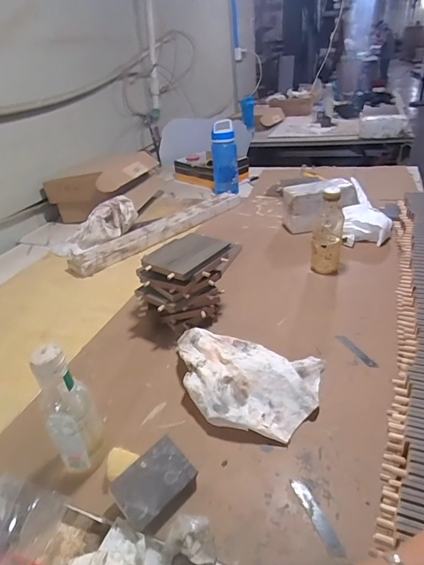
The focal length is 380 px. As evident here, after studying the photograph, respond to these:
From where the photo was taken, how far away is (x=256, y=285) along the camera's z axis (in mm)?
974

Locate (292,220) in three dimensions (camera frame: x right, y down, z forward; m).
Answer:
(0.254, -0.194, 1.189)

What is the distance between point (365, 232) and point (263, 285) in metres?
0.365

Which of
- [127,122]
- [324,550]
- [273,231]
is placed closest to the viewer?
[324,550]

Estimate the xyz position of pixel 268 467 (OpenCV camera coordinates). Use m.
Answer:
(0.080, 0.261, 0.534)

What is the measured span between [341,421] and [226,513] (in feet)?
0.744

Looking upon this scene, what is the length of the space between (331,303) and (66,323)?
0.646m

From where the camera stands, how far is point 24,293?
106.0 centimetres

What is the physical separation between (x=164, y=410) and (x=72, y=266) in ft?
2.055

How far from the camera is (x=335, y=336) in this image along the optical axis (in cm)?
76.7

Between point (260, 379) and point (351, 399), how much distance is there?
157mm

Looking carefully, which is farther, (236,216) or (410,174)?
(410,174)

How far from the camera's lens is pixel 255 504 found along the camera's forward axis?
493 mm

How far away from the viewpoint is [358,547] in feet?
1.430

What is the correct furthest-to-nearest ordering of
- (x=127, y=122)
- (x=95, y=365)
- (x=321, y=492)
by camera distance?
(x=127, y=122) → (x=95, y=365) → (x=321, y=492)

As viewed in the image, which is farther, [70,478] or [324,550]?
[70,478]

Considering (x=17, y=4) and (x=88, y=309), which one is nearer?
(x=88, y=309)

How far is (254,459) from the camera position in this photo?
0.547 m

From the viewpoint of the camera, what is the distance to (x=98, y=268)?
1.103 m

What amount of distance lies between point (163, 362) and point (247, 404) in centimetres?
21.9

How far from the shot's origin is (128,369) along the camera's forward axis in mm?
755

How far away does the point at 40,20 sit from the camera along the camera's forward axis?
1.478 m

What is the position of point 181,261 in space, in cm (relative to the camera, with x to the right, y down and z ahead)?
(-6.3, -4.3, 77.1)
